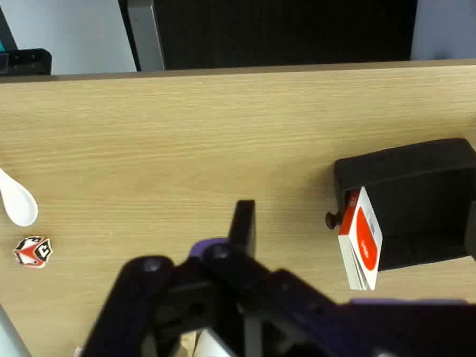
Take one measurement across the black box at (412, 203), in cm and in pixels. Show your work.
Physical size: about 15.7 cm
Edges: (403, 146), (422, 263)
Size in pixels = sqrt((422 - 403)^2 + (263 - 146)^2) = 119 px
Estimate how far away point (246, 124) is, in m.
0.476
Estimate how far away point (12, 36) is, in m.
0.637
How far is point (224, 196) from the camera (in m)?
0.529
